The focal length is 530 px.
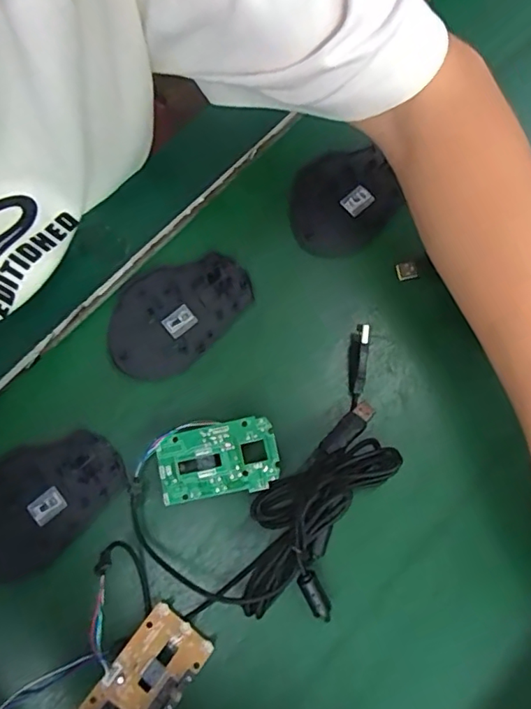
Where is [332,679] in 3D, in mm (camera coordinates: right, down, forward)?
(41, 197, 319)

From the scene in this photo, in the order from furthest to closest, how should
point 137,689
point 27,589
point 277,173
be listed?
point 277,173, point 27,589, point 137,689

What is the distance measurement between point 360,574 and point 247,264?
8.82 inches

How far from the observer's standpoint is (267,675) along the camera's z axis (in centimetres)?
32.2

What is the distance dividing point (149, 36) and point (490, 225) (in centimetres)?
20.2

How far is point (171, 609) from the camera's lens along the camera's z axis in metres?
0.330

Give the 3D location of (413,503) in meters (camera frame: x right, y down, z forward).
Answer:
(0.097, 0.097, 0.344)

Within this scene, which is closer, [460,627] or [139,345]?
[460,627]

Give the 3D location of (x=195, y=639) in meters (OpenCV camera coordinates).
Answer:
(-0.043, 0.176, 0.325)

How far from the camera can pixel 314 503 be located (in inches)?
12.20

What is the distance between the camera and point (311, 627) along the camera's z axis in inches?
12.92

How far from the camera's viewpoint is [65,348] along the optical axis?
0.374 metres

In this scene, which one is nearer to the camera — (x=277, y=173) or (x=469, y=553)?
(x=469, y=553)

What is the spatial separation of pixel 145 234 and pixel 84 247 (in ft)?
0.149

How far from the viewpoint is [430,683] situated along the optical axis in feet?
1.024

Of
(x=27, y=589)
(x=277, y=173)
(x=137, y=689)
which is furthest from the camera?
(x=277, y=173)

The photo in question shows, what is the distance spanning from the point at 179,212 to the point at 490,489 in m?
0.293

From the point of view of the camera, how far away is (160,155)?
390 mm

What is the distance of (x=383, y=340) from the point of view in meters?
0.374

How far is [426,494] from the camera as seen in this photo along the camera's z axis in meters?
0.345

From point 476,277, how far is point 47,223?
0.848 ft

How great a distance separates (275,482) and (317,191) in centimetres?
22.0

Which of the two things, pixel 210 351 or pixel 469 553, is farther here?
pixel 210 351
